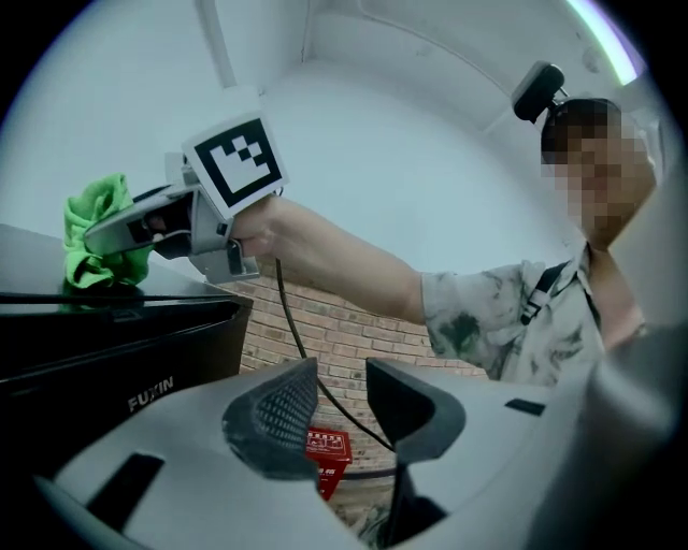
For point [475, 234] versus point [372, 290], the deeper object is point [475, 234].
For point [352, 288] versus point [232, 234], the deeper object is point [352, 288].
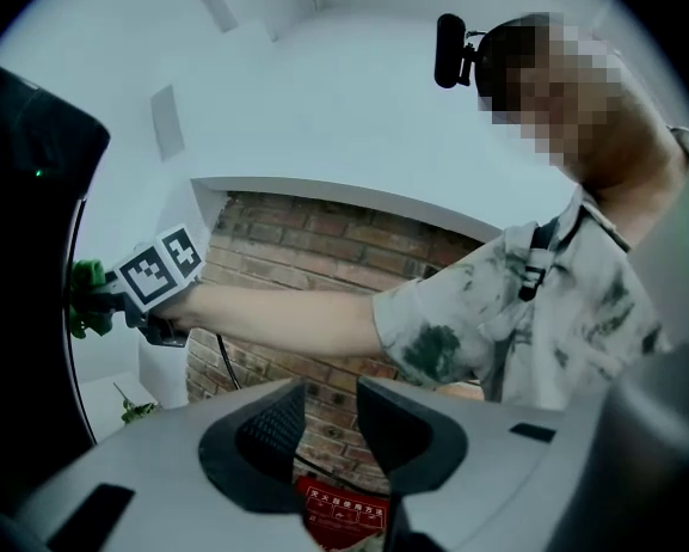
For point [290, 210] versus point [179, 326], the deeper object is point [290, 210].
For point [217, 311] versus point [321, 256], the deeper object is point [321, 256].
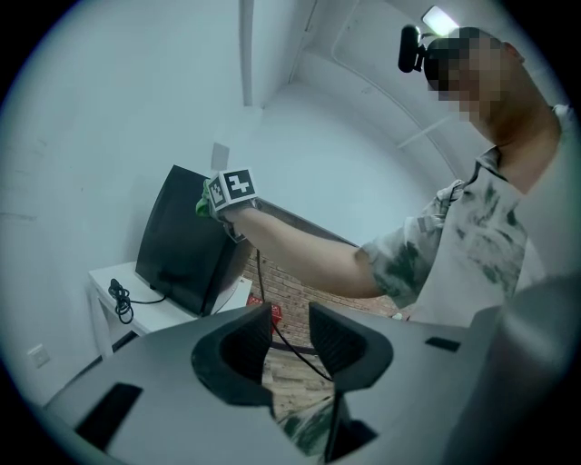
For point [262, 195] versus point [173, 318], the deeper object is point [262, 195].
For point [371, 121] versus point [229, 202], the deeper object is point [371, 121].
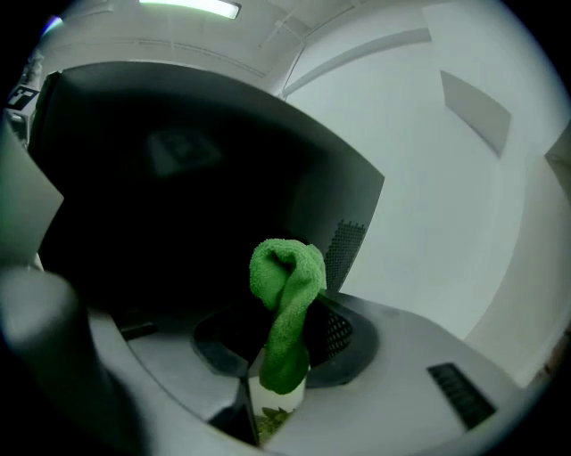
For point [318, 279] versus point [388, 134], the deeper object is point [388, 134].
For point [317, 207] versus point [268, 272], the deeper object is point [317, 207].
